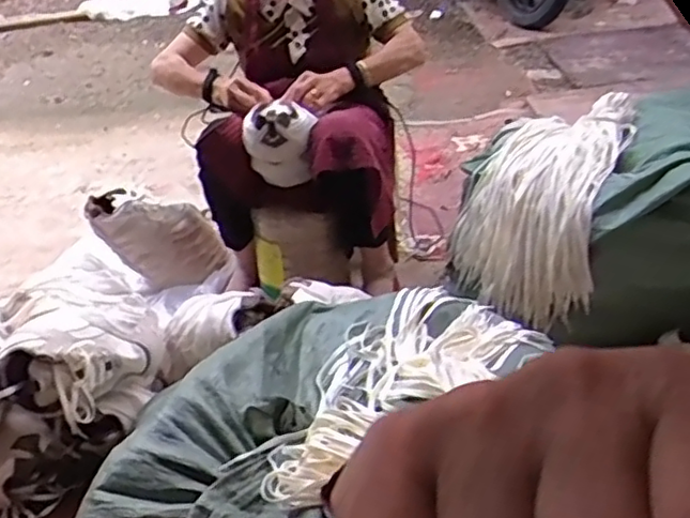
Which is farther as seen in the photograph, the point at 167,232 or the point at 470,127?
the point at 470,127

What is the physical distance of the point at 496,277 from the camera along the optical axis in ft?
4.530

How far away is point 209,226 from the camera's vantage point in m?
1.815

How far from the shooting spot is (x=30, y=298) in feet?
4.003

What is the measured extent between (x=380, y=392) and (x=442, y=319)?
162 mm

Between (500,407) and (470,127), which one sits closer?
(500,407)

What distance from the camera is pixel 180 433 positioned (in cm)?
82.1

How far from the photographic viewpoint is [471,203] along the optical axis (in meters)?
1.449

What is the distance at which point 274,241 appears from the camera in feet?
4.929

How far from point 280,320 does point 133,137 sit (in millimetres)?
2001

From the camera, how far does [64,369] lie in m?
1.046

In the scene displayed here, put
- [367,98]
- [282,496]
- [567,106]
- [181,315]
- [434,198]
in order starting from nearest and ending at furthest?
[282,496]
[181,315]
[367,98]
[434,198]
[567,106]

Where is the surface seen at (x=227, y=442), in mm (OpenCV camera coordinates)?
(-139, 216, 828)

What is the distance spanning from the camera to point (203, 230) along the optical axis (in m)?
1.783

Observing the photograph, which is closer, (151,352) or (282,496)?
(282,496)

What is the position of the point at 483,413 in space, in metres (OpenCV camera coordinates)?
(0.026, 0.029, 0.131)

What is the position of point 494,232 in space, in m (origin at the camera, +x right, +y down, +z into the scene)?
(0.292, -0.051, 1.370)

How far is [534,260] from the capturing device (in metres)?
1.342

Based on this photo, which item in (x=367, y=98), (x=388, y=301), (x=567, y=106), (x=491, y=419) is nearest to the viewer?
(x=491, y=419)

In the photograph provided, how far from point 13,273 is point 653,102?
167.8cm

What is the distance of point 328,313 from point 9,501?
0.567 metres

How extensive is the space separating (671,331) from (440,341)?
62.8cm

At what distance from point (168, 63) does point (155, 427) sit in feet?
3.440
